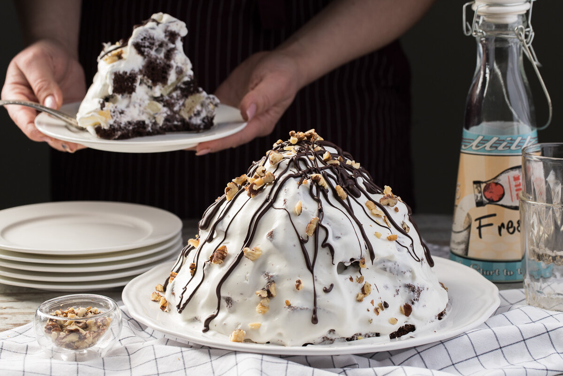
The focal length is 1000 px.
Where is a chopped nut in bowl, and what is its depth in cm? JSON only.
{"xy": [78, 327], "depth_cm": 83.9}
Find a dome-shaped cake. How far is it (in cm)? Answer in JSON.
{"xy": [305, 256], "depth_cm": 83.0}
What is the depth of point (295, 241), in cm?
83.9
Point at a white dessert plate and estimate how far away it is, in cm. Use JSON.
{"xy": [456, 319], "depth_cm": 87.1}
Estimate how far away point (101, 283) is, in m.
1.00
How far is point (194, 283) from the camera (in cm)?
87.3
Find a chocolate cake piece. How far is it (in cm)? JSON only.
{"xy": [146, 86], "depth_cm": 115.6}
